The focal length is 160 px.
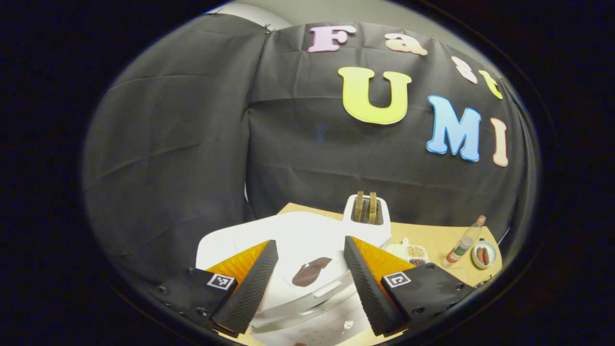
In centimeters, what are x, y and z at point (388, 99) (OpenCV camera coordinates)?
(36.5, -38.5, 54.7)

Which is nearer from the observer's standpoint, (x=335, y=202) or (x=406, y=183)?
(x=406, y=183)

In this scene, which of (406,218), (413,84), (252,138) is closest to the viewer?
(413,84)

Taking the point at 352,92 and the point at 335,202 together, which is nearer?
the point at 352,92

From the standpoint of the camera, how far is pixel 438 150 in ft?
1.644

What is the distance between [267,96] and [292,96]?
6.30 inches

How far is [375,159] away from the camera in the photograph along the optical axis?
0.631m

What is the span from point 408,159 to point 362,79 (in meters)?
0.471

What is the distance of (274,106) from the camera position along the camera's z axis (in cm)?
73.5

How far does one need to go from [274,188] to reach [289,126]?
1.313 feet

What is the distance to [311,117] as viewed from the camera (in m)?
0.686

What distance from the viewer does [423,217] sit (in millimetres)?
588

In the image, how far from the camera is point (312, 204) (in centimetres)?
79.1

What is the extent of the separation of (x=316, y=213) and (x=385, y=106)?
64.8 centimetres

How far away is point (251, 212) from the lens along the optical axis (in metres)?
0.954

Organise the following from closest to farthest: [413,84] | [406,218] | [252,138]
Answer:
[413,84]
[406,218]
[252,138]

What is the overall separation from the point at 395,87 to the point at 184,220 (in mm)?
1221

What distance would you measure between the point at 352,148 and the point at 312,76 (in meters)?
0.470

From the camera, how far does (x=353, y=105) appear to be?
607 millimetres

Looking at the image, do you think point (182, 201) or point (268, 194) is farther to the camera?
point (268, 194)

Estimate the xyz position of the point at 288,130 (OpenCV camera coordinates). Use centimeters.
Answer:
(-9.9, -25.2, 74.0)

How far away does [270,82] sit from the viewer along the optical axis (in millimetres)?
706

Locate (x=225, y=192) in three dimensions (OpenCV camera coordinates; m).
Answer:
(-0.447, 0.111, 0.739)
